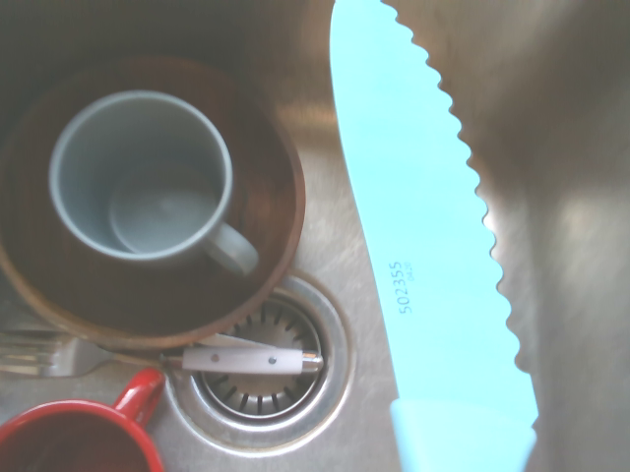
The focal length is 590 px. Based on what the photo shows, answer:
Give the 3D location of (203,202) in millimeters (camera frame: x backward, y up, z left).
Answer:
(-378, 23, 71)

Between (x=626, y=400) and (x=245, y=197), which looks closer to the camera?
(x=626, y=400)

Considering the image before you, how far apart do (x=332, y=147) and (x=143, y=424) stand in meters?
0.212

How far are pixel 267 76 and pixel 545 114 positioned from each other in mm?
178

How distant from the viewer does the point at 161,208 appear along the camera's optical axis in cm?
37.5

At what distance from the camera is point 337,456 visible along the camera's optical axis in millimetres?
364

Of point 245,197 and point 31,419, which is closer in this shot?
point 31,419

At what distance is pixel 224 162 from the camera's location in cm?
30.2

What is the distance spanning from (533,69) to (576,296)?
0.132m

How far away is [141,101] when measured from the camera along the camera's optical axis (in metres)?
0.324

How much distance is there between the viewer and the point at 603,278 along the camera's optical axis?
314mm

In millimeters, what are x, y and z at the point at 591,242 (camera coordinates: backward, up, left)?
(-328, -3, -151)

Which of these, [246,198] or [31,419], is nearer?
[31,419]

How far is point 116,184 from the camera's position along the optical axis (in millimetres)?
370

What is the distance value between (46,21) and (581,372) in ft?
1.171

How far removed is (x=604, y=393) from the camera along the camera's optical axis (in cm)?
30.8

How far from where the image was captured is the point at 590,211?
13.02 inches

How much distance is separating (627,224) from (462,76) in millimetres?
138

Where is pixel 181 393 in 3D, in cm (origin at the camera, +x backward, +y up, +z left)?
(-36.5, -9.5, 8.1)

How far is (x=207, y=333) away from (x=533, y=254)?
21.3 cm

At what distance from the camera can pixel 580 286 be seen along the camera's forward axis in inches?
13.13
